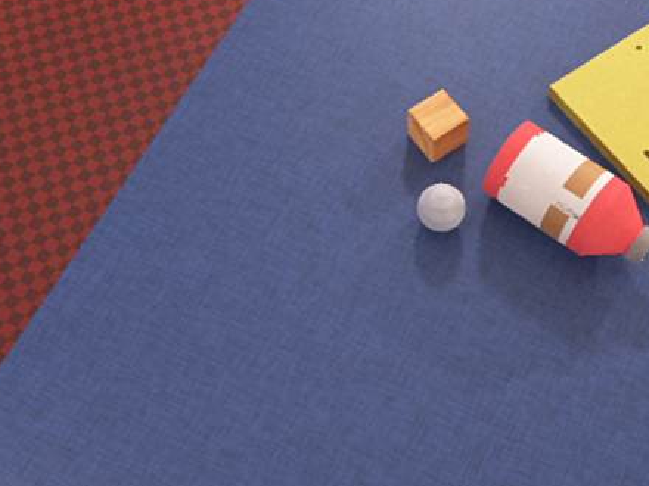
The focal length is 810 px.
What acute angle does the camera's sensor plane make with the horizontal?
26 degrees

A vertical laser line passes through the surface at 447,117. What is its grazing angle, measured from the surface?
90 degrees

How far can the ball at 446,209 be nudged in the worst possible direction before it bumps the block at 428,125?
3 centimetres

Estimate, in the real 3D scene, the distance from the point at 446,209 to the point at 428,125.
8 centimetres

